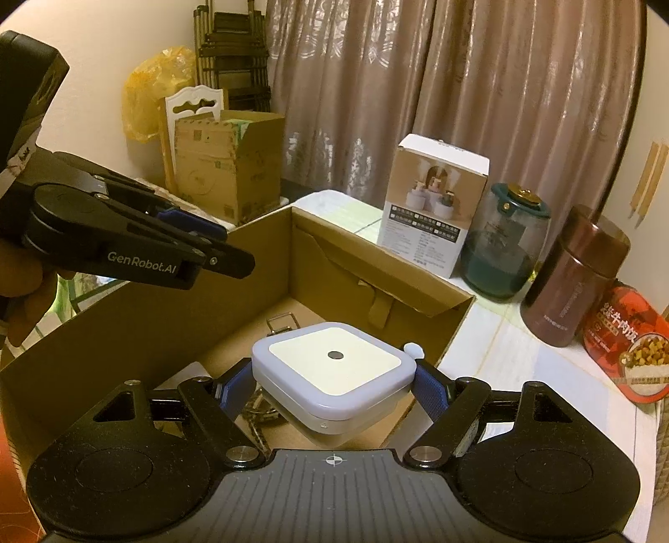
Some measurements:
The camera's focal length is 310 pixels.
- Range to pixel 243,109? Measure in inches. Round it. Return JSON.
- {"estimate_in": 58}
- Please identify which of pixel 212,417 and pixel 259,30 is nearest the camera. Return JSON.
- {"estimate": "pixel 212,417"}
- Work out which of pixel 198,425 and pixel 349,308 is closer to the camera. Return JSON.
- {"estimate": "pixel 198,425"}
